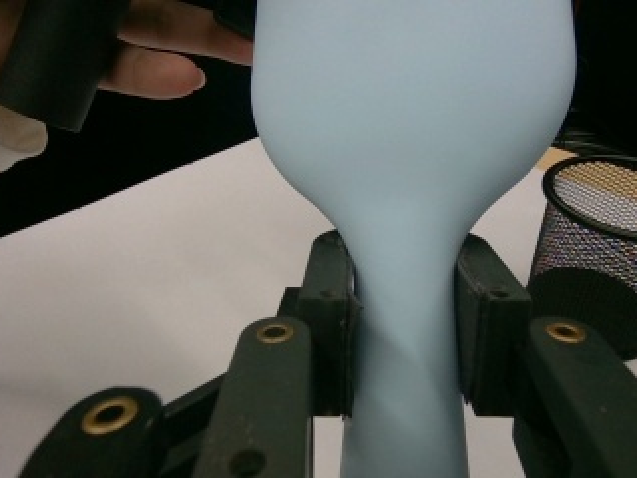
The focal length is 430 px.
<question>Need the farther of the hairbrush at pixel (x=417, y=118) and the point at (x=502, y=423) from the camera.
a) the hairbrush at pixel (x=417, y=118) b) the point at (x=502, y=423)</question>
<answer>b)</answer>
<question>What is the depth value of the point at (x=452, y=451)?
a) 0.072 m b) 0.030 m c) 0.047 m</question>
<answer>a)</answer>
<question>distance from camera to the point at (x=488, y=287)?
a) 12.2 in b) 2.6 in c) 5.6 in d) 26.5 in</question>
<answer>b)</answer>
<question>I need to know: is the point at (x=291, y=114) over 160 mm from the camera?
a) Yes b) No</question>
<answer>b)</answer>
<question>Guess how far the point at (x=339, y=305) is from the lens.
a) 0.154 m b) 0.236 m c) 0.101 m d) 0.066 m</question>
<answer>d)</answer>
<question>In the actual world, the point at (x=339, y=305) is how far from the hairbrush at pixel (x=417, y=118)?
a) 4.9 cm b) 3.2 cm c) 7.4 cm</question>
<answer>b)</answer>
